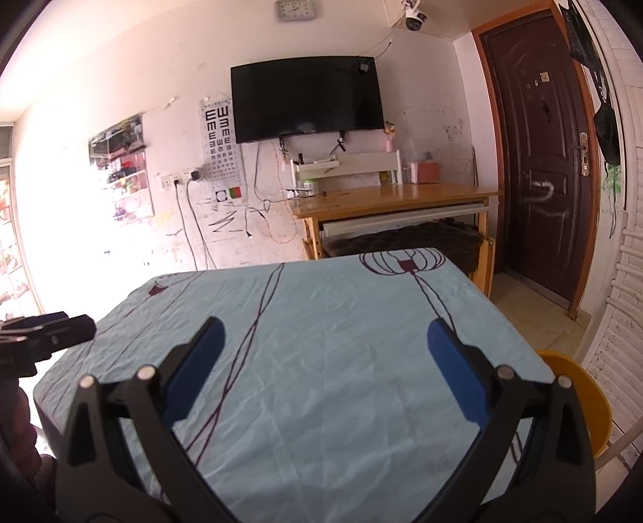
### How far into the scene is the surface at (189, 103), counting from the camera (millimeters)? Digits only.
1263

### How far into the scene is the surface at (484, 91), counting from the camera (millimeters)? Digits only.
1338

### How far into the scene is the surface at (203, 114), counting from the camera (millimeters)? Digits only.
1309

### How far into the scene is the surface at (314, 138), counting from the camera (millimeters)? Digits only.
1501

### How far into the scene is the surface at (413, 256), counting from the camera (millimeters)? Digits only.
392

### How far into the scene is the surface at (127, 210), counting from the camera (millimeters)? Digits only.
1394

